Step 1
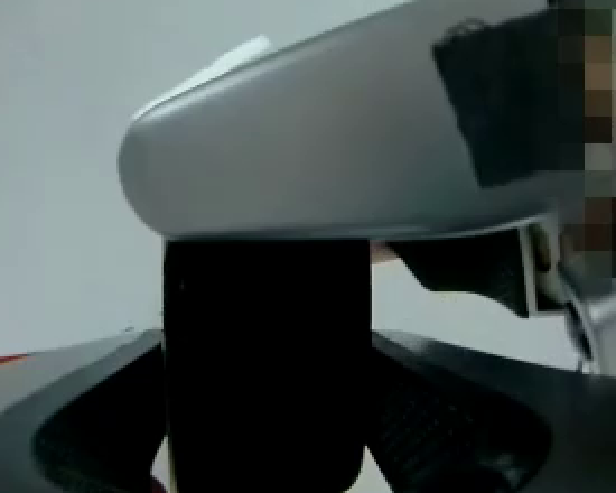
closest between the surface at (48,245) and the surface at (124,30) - the surface at (48,245)
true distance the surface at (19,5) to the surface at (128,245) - 6.5 inches
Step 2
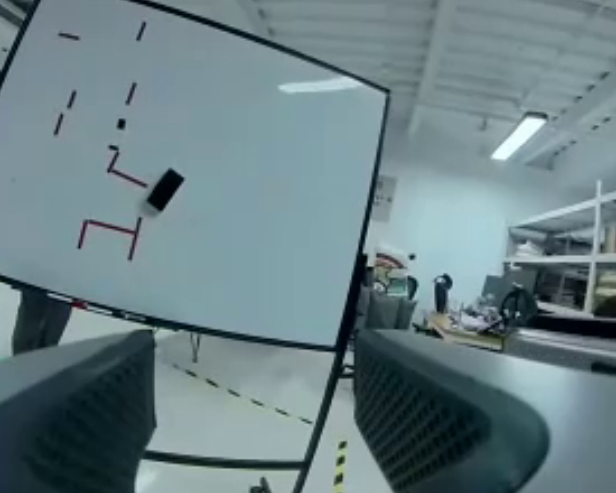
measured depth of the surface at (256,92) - 36.3 inches
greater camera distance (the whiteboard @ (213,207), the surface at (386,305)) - the surface at (386,305)
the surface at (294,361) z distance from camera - 117.6 inches
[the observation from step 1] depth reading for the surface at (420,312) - 9.9 inches
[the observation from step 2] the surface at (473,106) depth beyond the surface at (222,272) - 95.5 inches
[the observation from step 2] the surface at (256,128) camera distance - 36.8 inches
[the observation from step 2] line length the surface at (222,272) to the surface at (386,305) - 91.0 inches
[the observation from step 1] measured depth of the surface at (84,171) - 5.4 inches
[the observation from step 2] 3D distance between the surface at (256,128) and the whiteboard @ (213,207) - 10.4 inches
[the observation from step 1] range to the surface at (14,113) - 4.7 inches
